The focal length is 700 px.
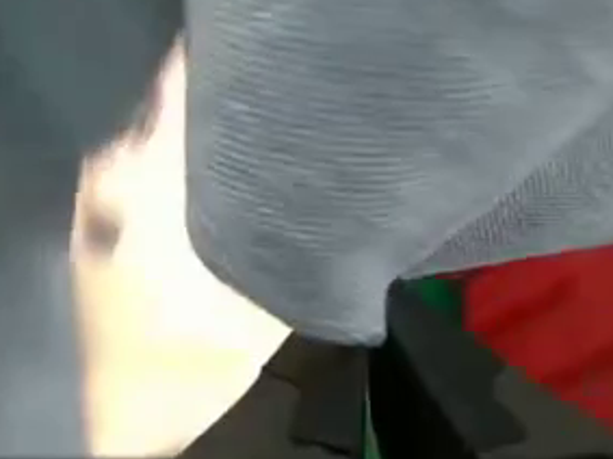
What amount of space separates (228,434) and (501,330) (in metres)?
0.272

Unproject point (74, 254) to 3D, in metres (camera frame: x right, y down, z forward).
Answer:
(-0.086, 0.009, 0.258)

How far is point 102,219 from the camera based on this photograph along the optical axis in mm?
272

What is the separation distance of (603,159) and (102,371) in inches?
7.66

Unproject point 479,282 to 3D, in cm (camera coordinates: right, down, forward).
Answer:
(8.1, 2.5, 33.4)

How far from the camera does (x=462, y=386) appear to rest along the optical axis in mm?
72

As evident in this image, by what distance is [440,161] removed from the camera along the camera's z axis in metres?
0.080

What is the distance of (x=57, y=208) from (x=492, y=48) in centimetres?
21.5

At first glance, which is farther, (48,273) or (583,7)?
(48,273)

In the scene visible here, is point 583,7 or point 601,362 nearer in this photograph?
point 583,7

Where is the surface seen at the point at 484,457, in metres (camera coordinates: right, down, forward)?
(0.015, 0.019, 0.060)

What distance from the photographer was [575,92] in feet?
0.269

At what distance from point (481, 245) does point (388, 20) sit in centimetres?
3.8

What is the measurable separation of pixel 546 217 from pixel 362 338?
3.3 centimetres

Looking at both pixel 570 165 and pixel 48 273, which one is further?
pixel 48 273

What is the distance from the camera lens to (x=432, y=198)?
0.081 metres

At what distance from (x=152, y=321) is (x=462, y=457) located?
21.4 cm

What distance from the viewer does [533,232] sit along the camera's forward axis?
9.9 centimetres

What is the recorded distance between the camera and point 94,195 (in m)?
0.273

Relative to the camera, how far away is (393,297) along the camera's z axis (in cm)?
9.5

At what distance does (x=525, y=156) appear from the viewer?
84mm
